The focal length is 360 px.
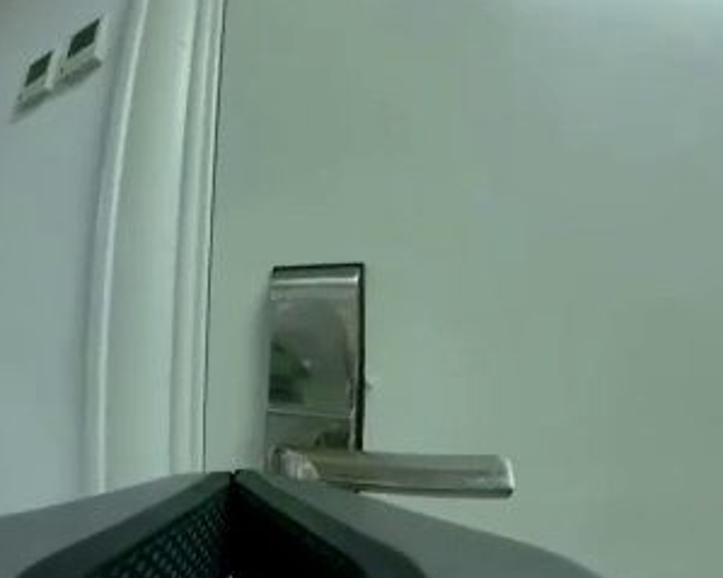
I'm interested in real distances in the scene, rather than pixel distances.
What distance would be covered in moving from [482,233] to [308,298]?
12.7 cm

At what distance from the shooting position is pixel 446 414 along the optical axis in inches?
9.59

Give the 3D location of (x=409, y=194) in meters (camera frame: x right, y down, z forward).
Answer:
(0.036, -0.066, 0.266)

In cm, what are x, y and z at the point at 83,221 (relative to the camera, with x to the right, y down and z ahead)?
(-28.9, -7.7, 30.8)

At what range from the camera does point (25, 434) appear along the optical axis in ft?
0.949

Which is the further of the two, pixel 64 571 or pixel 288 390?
pixel 288 390

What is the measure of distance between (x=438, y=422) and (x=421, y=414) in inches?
0.47

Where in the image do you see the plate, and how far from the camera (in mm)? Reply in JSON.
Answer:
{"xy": [317, 347], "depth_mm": 254}

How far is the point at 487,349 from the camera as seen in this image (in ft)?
0.805

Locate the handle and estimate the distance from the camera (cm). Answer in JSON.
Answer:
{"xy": [409, 472], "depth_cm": 19.3}

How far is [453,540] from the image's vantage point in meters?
0.071

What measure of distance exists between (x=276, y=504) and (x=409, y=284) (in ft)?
0.631

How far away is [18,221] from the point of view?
334mm

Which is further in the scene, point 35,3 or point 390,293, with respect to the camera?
point 35,3

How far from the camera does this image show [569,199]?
0.814ft

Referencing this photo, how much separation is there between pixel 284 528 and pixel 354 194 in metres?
0.233

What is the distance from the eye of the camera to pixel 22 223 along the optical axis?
33.0cm

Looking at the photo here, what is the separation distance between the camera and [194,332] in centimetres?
27.6

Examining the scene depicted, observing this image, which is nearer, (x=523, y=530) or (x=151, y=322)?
(x=523, y=530)
